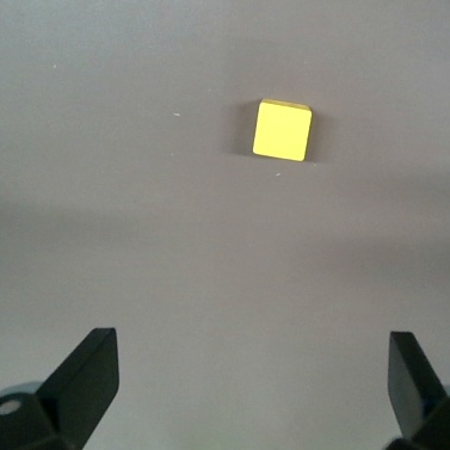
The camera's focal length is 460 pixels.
the yellow block observed depth: 0.433 m.
width (the yellow block): 0.048 m.
